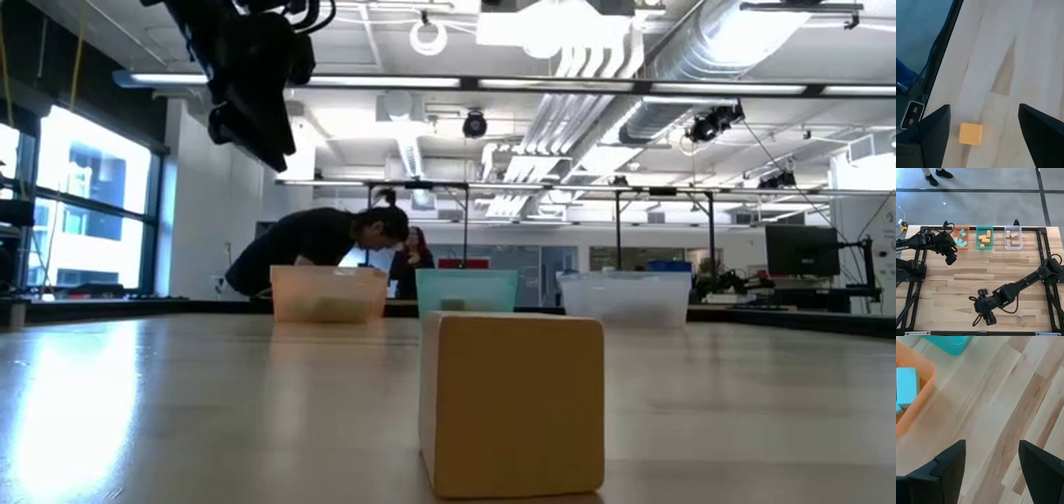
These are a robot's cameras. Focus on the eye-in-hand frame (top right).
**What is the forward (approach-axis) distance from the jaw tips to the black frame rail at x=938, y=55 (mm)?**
Still 194 millimetres.

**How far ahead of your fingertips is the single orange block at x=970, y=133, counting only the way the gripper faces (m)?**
Around 0.083 metres forward.

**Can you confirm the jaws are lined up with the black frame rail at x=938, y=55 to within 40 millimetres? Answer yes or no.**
no

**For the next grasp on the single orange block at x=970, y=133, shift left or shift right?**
Should be left.

